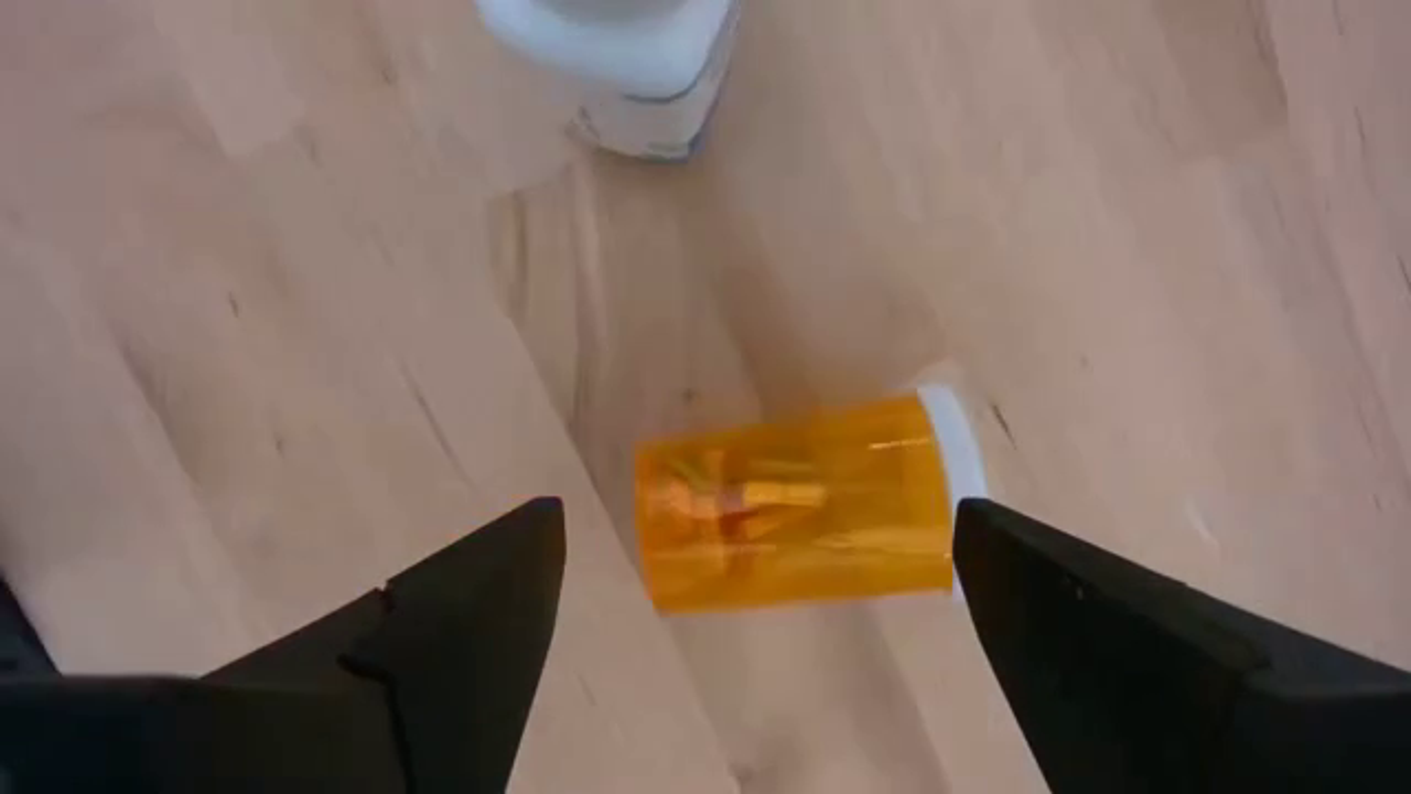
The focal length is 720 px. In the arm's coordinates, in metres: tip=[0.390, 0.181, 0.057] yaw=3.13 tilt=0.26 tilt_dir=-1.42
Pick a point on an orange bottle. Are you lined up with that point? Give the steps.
Orange bottle: at (796, 510)
Going straight down, the gripper lands at: (757, 468)
Offset right in the picture ≈ 0.008 m
Offset up in the picture ≈ -0.008 m
Picture right, in the arm's axes = (cos(yaw), sin(yaw)) = (cos(3.13), sin(3.13)) = (-1.000, 0.012)
Picture up, in the arm's axes = (-sin(yaw), cos(yaw)) = (-0.012, -1.000)
Move = offset right × picture right + offset up × picture up = 0.008 × (-1.000, 0.012) + (-0.008) × (-0.012, -1.000) = (-0.008, 0.008) m
Goal = tip + move = (0.390, 0.181) + (-0.008, 0.008) = (0.382, 0.189) m
Distance to move = √((-0.008)² + 0.008²) = 0.011 m
Lined up (within 0.02 m)? 0.011 < 0.02, so yes
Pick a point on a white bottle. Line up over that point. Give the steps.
White bottle: at (640, 51)
Going straight down, the gripper lands at: (757, 468)
Offset right in the picture ≈ -0.020 m
Offset up in the picture ≈ 0.069 m
Picture right, in the arm's axes = (cos(yaw), sin(yaw)) = (cos(3.13), sin(3.13)) = (-1.000, 0.012)
Picture up, in the arm's axes = (-sin(yaw), cos(yaw)) = (-0.012, -1.000)
Move = offset right × picture right + offset up × picture up = -0.020 × (-1.000, 0.012) + 0.069 × (-0.012, -1.000) = (0.019, -0.069) m
Goal = tip + move = (0.390, 0.181) + (0.019, -0.069) = (0.409, 0.112) m
Distance to move = √(0.019² + (-0.069)²) = 0.072 m
Already lined up (within 0.02 m)? 0.072 ≥ 0.02, so no
